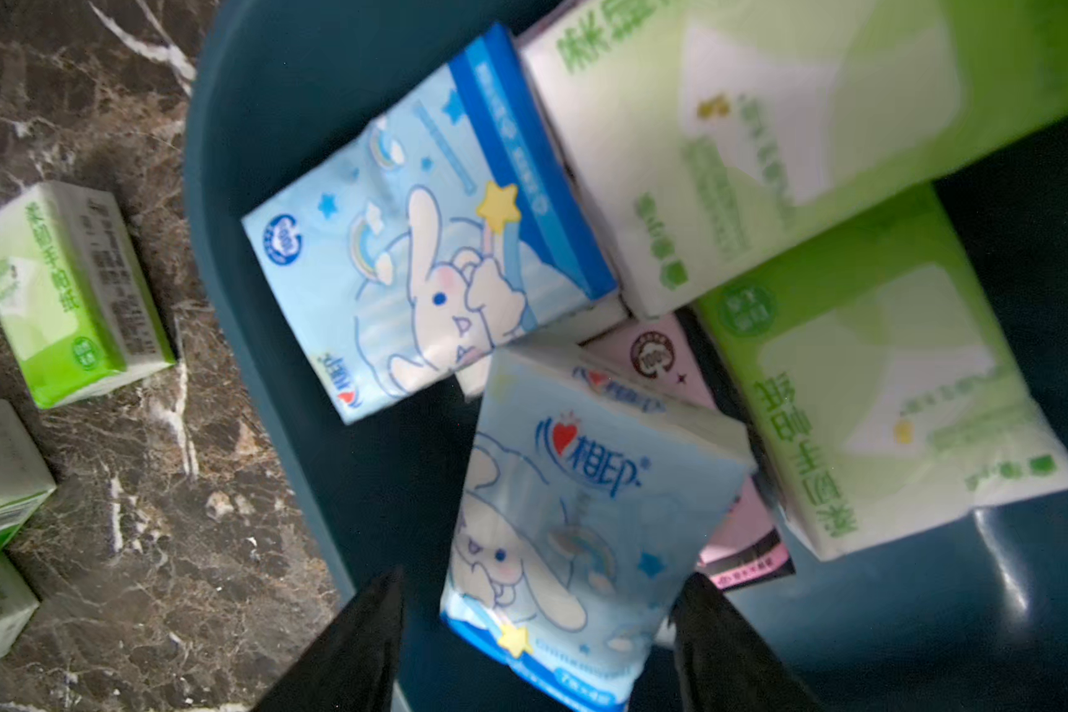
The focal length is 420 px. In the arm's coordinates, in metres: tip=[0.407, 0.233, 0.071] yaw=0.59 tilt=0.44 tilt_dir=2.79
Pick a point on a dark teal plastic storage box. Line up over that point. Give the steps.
Dark teal plastic storage box: pixel (251, 96)
Where the gripper would land: (535, 586)
Error right in the picture ≈ -0.060 m
Error up in the picture ≈ 0.101 m
Picture right, in the arm's axes = (cos(yaw), sin(yaw)) = (cos(0.59), sin(0.59)) = (0.831, 0.556)
Picture up, in the arm's axes = (-sin(yaw), cos(yaw)) = (-0.556, 0.831)
Move = error right × picture right + error up × picture up = -0.060 × (0.831, 0.556) + 0.101 × (-0.556, 0.831) = (-0.106, 0.051) m
Goal = tip + move = (0.407, 0.233) + (-0.106, 0.051) = (0.301, 0.284) m
Distance to move = √((-0.106)² + 0.051²) = 0.118 m
Already lined up (within 0.02 m)? 0.118 ≥ 0.02, so no
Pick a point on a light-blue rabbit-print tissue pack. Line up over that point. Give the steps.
Light-blue rabbit-print tissue pack: pixel (586, 484)
Where the gripper would land: (535, 586)
Error right in the picture ≈ 0.012 m
Error up in the picture ≈ 0.027 m
Picture right, in the arm's axes = (cos(yaw), sin(yaw)) = (cos(0.59), sin(0.59)) = (0.831, 0.556)
Picture up, in the arm's axes = (-sin(yaw), cos(yaw)) = (-0.556, 0.831)
Move = error right × picture right + error up × picture up = 0.012 × (0.831, 0.556) + 0.027 × (-0.556, 0.831) = (-0.005, 0.029) m
Goal = tip + move = (0.407, 0.233) + (-0.005, 0.029) = (0.402, 0.262) m
Distance to move = √((-0.005)² + 0.029²) = 0.029 m
Already lined up (within 0.02 m)? 0.029 ≥ 0.02, so no
